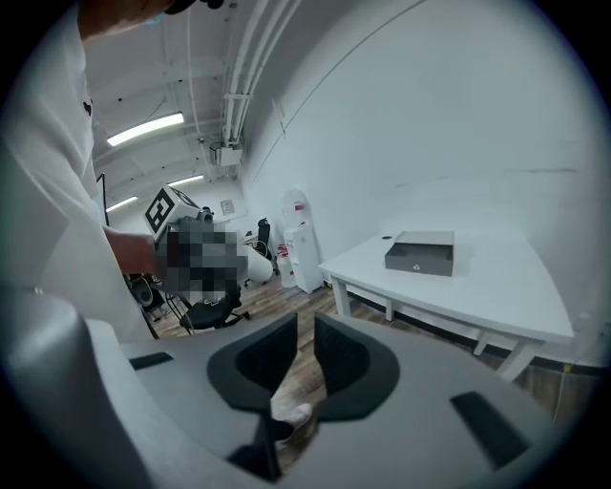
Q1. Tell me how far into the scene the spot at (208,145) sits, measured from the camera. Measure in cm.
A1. 235 centimeters

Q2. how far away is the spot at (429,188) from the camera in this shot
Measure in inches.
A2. 24 inches

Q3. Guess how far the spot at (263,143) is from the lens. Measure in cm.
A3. 202 centimeters

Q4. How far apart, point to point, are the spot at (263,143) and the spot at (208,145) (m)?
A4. 1.47 meters

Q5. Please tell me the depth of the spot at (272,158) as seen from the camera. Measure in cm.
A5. 193 centimeters

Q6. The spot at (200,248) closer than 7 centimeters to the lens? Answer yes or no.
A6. no

